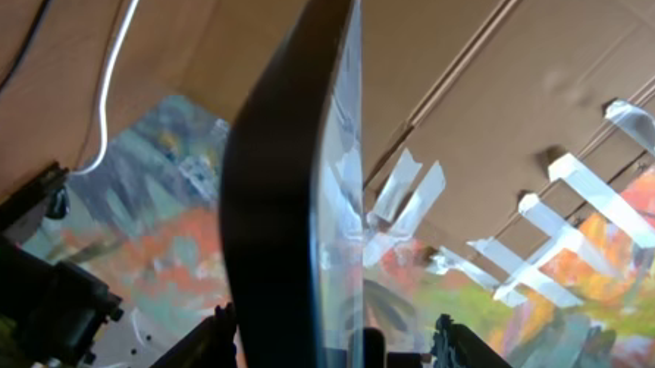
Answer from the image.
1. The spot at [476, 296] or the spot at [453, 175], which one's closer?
I'd say the spot at [453, 175].
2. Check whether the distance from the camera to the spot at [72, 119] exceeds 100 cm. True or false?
false
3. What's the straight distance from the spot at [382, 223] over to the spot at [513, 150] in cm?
Just about 32.7 cm.
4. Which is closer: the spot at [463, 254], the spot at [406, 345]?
The spot at [463, 254] is nearer the lens.
